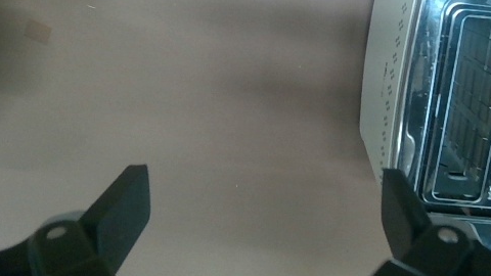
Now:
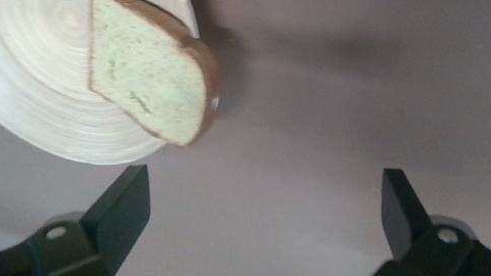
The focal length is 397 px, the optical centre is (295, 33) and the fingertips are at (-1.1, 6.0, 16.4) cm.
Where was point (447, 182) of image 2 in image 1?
[287, 176]
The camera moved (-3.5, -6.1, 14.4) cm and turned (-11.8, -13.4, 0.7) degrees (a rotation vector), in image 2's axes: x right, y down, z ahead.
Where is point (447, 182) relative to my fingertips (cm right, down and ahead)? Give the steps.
Same point in image 1: (287, 176)
Lens distortion: small
Corrected for the turn = (287, 176) rotated by (11.8, 13.4, -0.7) degrees = (381, 90)
Shift in y = 90 − 182 = -92 px
Pixels from centre = 90 − 33 = 57 px
Depth = (focal length × move down − pixels from centre × move ahead) ÷ shift = (397 × (-6.1) − 57 × 14.4) ÷ (-92) = (-2421.7 − 820.8) ÷ (-92) = -3242.5 ÷ (-92) = 35.2 cm
Right of the camera ≈ 13.6 cm
Down from the camera ≈ 13.4 cm
Offset = (right, down, depth) − fingertips = (13.6, 13.4, 35.2) − (-1.1, 6.0, 16.4) = (14.7, 7.4, 18.8) cm
Between the fingers? no
